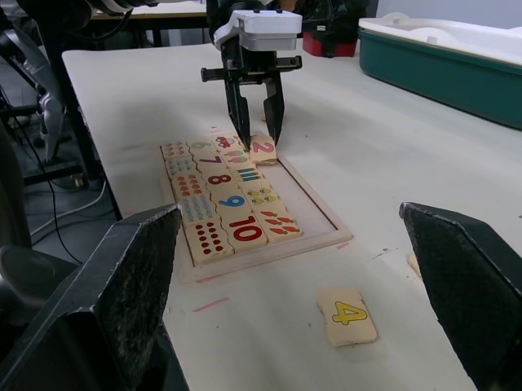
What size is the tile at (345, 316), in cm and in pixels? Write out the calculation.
True size ≈ 3.6 cm
Edge pixels: (337, 287), (354, 343)
Size in pixels = √((354 - 337)² + (343 - 287)²) = 59 px
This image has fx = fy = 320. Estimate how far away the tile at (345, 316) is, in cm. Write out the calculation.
Depth = focal length · true size / size in pixels = 320 · 3.6 / 59 = 19.5 cm
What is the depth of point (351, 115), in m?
0.450
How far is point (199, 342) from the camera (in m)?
0.175
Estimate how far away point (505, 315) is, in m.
0.061
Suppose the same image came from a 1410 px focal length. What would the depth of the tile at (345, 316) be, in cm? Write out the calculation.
Depth = focal length · true size / size in pixels = 1410 · 3.6 / 59 = 86.0 cm
